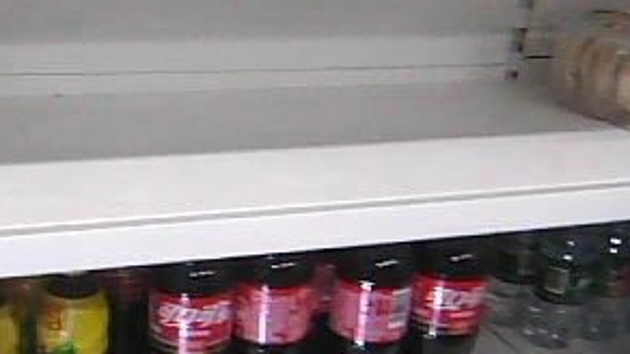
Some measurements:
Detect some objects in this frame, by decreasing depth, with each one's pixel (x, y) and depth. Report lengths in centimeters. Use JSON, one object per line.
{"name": "clear water bottle", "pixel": [516, 255], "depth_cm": 127.6}
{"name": "clear water bottle", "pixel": [564, 283], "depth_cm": 124.1}

